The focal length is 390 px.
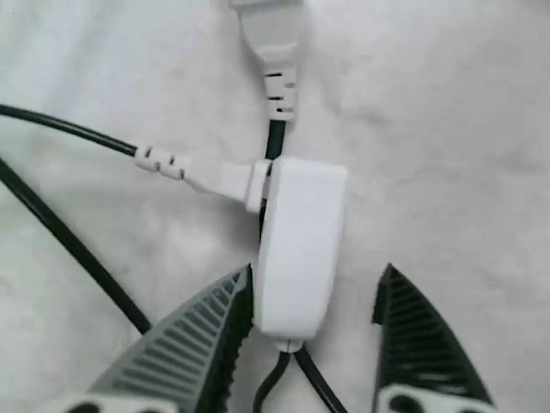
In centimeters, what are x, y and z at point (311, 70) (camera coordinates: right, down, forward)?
(1.3, -3.9, 11.6)

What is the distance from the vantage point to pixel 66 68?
0.420ft

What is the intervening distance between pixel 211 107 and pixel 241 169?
0.071 feet

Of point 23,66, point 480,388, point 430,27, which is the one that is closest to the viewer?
point 480,388

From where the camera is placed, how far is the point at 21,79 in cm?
13.1

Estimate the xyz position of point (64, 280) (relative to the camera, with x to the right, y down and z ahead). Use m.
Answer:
(-0.074, 0.028, 0.143)

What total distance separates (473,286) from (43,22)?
159 millimetres

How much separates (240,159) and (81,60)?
0.199ft

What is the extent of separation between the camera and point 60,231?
0.137 m

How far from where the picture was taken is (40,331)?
14.9cm

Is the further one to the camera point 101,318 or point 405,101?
point 101,318

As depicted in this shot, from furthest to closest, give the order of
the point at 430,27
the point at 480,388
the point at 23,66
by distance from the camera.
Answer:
the point at 23,66, the point at 430,27, the point at 480,388

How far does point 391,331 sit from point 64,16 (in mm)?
135

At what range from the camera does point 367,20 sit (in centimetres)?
11.1

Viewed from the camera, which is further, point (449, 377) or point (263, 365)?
point (263, 365)

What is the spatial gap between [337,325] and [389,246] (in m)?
0.031

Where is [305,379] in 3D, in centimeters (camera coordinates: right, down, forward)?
(1.3, 6.0, 13.3)

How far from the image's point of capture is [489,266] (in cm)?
11.8

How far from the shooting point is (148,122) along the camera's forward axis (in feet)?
0.415

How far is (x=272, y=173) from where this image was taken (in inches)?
4.52

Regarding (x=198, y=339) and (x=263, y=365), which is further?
(x=263, y=365)

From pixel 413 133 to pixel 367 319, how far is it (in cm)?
6.0

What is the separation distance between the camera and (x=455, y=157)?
4.48 inches
